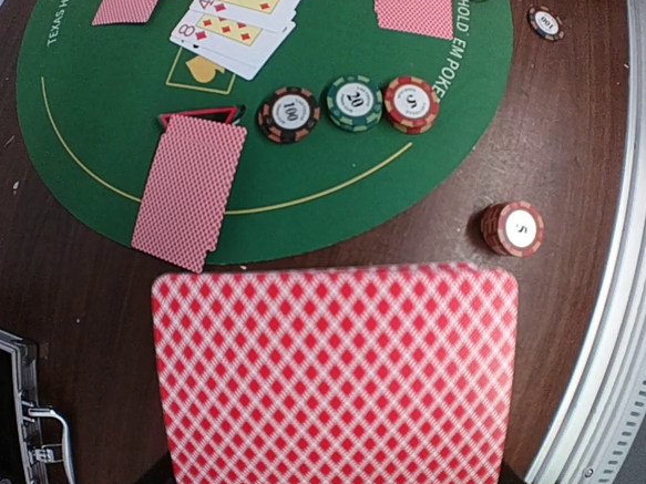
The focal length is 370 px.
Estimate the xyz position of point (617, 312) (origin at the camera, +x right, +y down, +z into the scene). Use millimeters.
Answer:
(267, 62, 260)

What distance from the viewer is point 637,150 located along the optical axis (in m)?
0.266

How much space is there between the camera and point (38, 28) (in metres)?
0.265

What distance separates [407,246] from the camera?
263mm

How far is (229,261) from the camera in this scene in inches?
10.20

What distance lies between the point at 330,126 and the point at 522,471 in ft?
1.103

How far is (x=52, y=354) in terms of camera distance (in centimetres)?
25.7

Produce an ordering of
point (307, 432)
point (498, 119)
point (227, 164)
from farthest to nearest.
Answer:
1. point (498, 119)
2. point (227, 164)
3. point (307, 432)

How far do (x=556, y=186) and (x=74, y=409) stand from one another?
45.5cm

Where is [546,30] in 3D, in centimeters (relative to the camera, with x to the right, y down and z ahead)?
(20.8, -20.0, 26.8)

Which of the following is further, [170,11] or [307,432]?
[170,11]

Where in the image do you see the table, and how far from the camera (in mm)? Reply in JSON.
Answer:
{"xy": [31, 286], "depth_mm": 259}

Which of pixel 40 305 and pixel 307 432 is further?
pixel 40 305

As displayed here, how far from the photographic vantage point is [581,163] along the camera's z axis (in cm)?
26.6

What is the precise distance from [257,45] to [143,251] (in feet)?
0.598

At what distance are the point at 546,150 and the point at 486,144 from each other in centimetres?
5.8

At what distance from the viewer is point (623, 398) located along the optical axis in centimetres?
25.6

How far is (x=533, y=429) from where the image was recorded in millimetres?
258
